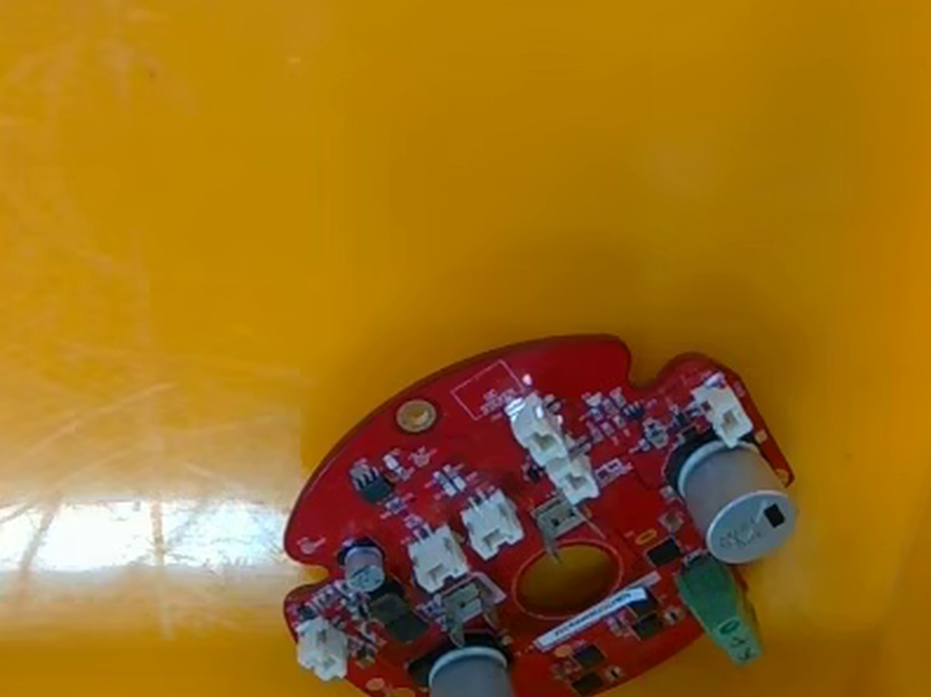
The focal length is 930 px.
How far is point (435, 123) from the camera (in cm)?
13.9
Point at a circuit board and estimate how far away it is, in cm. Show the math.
Pixel: (458, 501)
Endpoints: (333, 626), (759, 413)
Span in the image = √((759 - 333)² + (626 - 413)²) = 476 px
Physical span ≈ 8.6 cm
Depth = focal length × physical span / span in the image = 930 × 8.6 / 476 = 16.8 cm
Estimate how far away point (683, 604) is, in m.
0.18
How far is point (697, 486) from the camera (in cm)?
15.6
